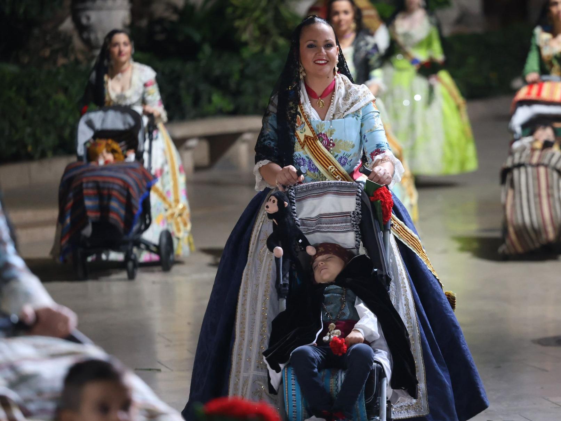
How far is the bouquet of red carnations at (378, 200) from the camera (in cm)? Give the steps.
Opposite edges: (367, 179), (388, 221)
Real size ≈ 18.8 cm
Size in the image = sqrt((388 - 367)^2 + (221 - 179)^2) = 47 px
Focal length ≈ 2240 px
Depth = focal length * real size / size in the image = 2240 * 18.8 / 47 = 896.0 cm
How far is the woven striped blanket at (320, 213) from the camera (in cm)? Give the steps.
Opposite edges: (290, 207), (360, 207)
Real size ≈ 28.4 cm
Size in the image = 360 - 290 = 70 px
Depth = focal length * real size / size in the image = 2240 * 28.4 / 70 = 908.8 cm
